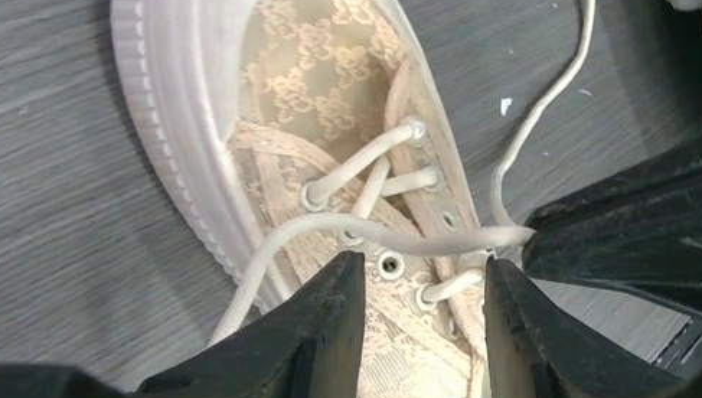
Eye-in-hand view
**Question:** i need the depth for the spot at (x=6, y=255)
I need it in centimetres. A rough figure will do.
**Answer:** 19 cm

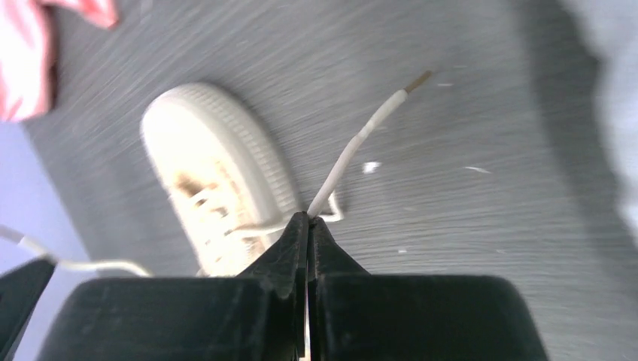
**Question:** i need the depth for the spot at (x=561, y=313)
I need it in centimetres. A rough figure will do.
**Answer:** 18 cm

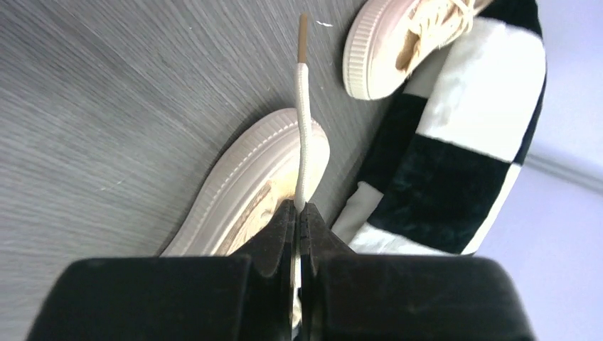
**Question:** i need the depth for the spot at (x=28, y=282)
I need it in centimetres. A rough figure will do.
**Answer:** 17 cm

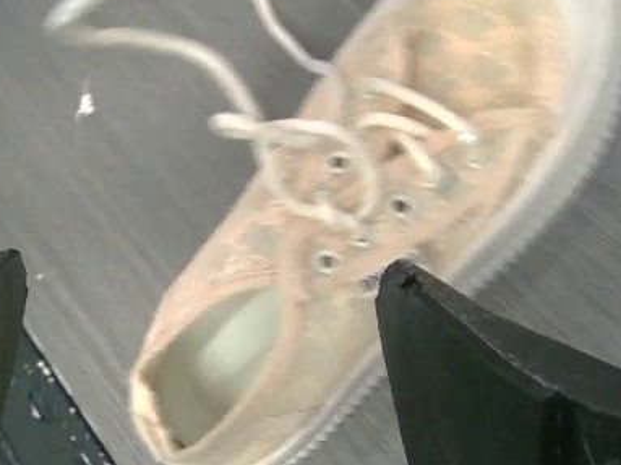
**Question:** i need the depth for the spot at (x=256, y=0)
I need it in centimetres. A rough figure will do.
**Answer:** 33 cm

